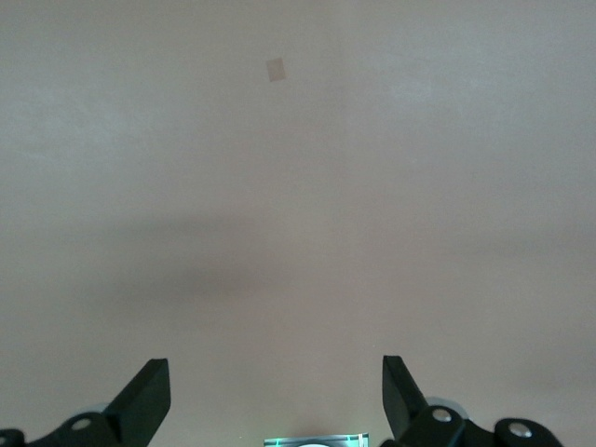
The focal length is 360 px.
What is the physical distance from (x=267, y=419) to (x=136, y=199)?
0.456 metres

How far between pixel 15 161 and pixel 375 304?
24.17 inches

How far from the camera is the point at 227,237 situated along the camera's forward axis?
0.578 metres

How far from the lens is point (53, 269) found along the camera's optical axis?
1.957 ft

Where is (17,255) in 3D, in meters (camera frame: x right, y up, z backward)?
(-0.469, -0.046, -0.591)

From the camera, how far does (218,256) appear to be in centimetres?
58.7

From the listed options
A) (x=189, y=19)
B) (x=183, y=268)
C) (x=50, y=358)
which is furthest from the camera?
(x=50, y=358)

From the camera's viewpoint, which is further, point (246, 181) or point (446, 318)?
point (446, 318)

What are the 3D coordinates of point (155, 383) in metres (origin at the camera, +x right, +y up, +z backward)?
(-0.055, -0.060, -0.137)

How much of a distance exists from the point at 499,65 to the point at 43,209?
727mm

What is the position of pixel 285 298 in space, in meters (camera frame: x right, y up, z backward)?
(-0.026, -0.118, -0.603)

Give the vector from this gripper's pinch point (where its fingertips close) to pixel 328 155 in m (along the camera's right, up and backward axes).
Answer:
(0.052, 0.170, -0.381)

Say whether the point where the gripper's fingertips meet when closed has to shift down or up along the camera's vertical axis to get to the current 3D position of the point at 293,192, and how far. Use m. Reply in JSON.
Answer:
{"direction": "up", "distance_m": 0.117}

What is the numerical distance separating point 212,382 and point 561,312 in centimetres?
61.3

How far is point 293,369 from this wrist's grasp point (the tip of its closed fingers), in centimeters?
50.8

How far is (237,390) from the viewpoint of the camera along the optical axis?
0.649 meters

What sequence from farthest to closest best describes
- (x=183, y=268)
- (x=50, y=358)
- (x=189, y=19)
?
(x=50, y=358), (x=183, y=268), (x=189, y=19)

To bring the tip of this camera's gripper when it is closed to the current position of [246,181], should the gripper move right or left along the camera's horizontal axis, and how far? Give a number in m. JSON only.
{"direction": "left", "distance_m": 0.074}

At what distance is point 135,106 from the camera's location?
53.2cm

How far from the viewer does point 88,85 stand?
52.5 centimetres

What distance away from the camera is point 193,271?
59.4cm

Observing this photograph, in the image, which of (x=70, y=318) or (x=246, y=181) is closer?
(x=246, y=181)

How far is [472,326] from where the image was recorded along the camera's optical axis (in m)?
0.611

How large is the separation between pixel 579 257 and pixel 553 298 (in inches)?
3.07

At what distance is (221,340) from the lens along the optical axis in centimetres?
62.4

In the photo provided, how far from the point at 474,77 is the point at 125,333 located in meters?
0.693

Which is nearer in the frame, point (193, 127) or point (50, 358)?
point (193, 127)
